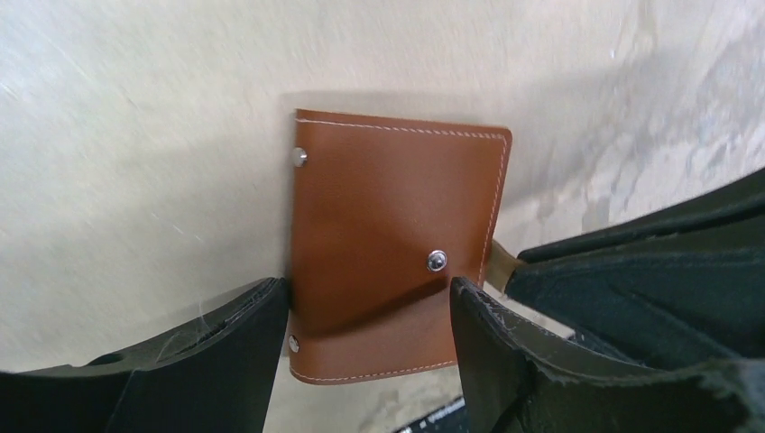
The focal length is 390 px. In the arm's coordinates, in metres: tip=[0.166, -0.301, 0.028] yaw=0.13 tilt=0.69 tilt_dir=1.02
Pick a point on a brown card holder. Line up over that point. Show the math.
Brown card holder: pixel (400, 179)
Where the gripper would land: (368, 285)
Gap right in the image ≈ 0.011 m
Gap up in the image ≈ 0.040 m
Image right, in the arm's axes = (cos(yaw), sin(yaw)) = (cos(0.13), sin(0.13)) = (0.992, 0.130)
Image up, in the arm's axes = (-sin(yaw), cos(yaw)) = (-0.130, 0.992)
Move = gap right × image right + gap up × image up = 0.011 × (0.992, 0.130) + 0.040 × (-0.130, 0.992) = (0.006, 0.041) m
Goal = tip + move = (0.166, -0.301) + (0.006, 0.041) = (0.172, -0.260) m
Distance to move = √(0.006² + 0.041²) = 0.041 m
Lined up before moving (within 0.02 m)? 0.041 ≥ 0.02, so no
